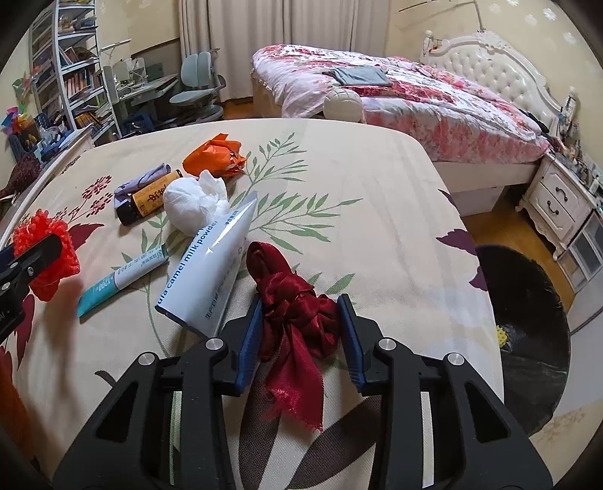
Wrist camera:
Input: Looking at this photo, what's the depth of the dark red ribbon bow at 298,313? No need to be exact. Use a full sentence.
Output: In this image, the depth of the dark red ribbon bow at 298,313 is roughly 10 centimeters.
Input: how far the dark red ribbon bow at 298,313 from the spot at 430,71
No need to be exact. Use a full sentence.
Output: A straight line from the dark red ribbon bow at 298,313 to the spot at 430,71 would be 202 centimeters long.
Input: i need the depth for the spot at 204,302
No need to be exact. Use a full sentence.
Output: The spot at 204,302 lies at roughly 10 centimeters from the camera.
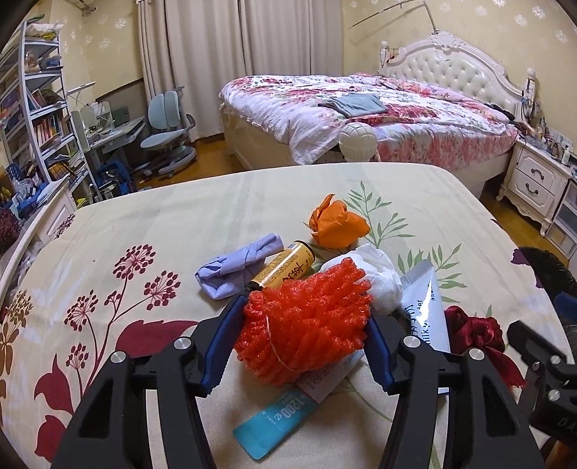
Input: Looking at this photo, what's the depth of the orange bag at 337,227? No need to be exact. Use a full sentence.
Output: In this image, the depth of the orange bag at 337,227 is roughly 17 centimeters.
Input: how far the spot at 387,420 from the yellow bottle at 288,267
No need to be exact. Use a full sentence.
Output: A straight line from the spot at 387,420 to the yellow bottle at 288,267 would be 12 centimeters long.
Input: i need the depth for the spot at 295,160
No need to be exact. Use a full sentence.
Output: The spot at 295,160 lies at roughly 60 centimeters from the camera.
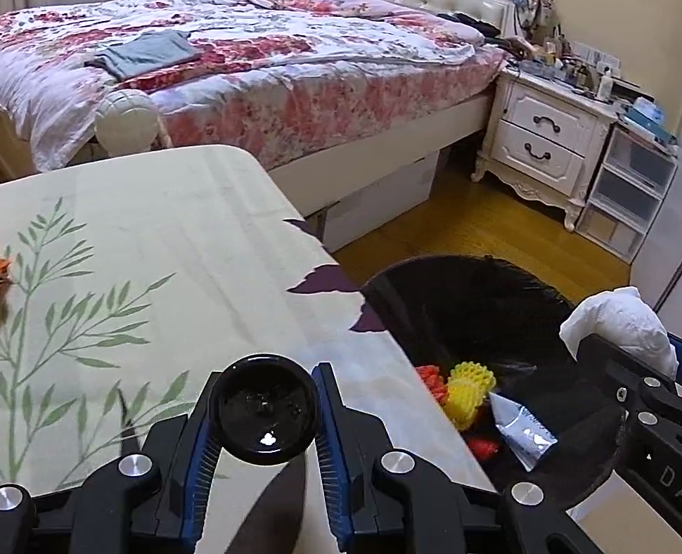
Input: Looking at this photo, what's the depth of the bottle at 263,418? No need to be exact. Use a full sentence.
Output: In this image, the depth of the bottle at 263,418 is roughly 10 centimeters.
Input: how far the bed at 263,85 from the white nightstand at 544,141
No need to be exact. Use a full sentence.
Output: A straight line from the bed at 263,85 to the white nightstand at 544,141 would be 136 centimeters long.
Input: i need the depth for the bed at 263,85
No need to be exact. Use a full sentence.
Output: The bed at 263,85 lies at roughly 71 centimeters from the camera.
